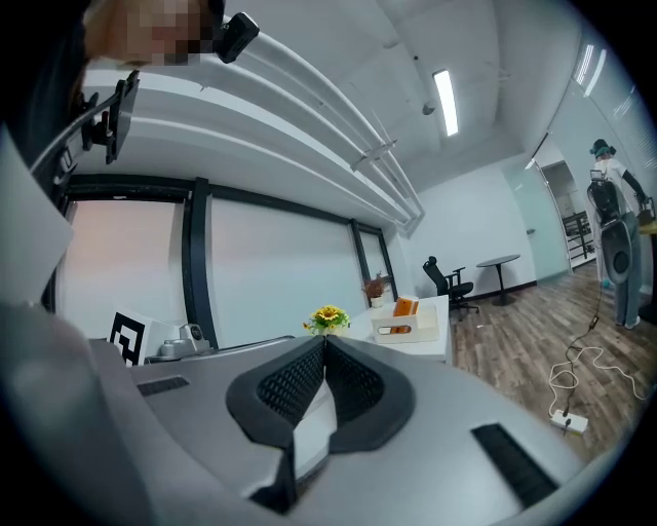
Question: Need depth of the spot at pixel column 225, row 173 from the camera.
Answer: 3 ft.

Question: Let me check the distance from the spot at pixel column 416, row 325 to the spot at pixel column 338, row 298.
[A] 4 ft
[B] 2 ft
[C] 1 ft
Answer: A

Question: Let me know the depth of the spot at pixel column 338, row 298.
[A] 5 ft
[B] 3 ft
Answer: A

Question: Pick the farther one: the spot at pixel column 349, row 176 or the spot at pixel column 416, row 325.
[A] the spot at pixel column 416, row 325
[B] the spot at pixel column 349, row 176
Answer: B

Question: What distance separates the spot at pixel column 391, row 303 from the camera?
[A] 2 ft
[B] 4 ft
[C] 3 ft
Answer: B

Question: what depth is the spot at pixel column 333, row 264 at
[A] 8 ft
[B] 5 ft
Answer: B

